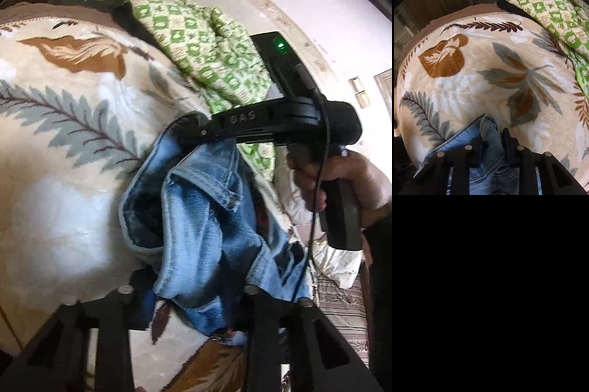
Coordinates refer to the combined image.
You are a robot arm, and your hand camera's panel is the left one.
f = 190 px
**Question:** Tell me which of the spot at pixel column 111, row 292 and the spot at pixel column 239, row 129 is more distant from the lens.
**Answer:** the spot at pixel column 239, row 129

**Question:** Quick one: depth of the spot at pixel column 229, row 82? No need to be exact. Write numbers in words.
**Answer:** three hundred eighty-two millimetres

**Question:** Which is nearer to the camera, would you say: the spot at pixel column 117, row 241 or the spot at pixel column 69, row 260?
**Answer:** the spot at pixel column 69, row 260

